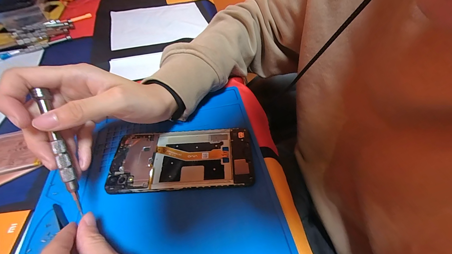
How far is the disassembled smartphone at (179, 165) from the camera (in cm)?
21.2
